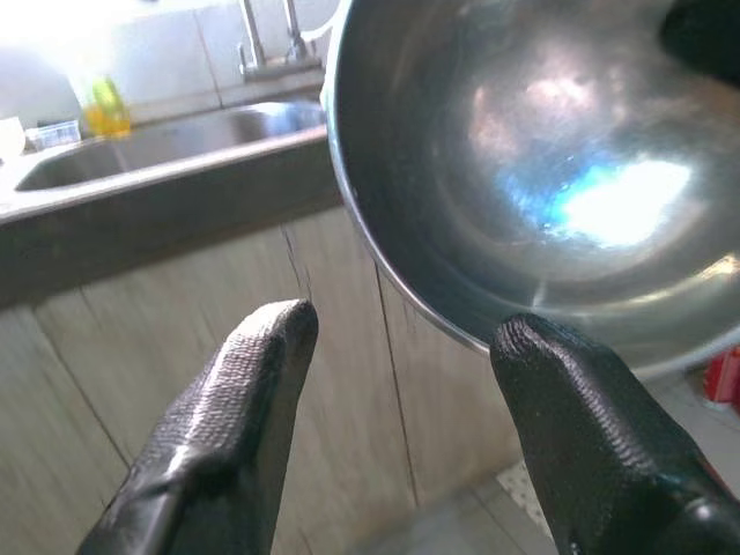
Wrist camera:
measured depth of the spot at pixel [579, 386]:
0.070 m
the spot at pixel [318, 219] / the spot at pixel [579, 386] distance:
0.519 m
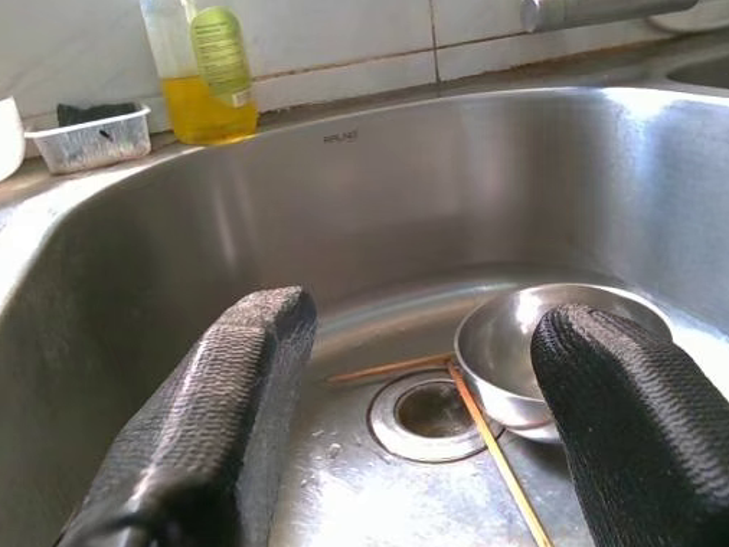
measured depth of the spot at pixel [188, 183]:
0.434 m
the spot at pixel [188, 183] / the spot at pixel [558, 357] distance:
0.384 m
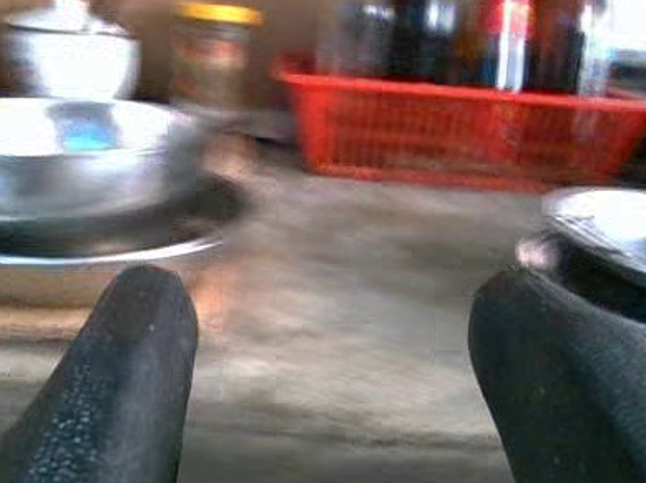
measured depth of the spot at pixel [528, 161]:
0.562 m
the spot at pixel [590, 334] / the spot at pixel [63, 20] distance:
0.633 m
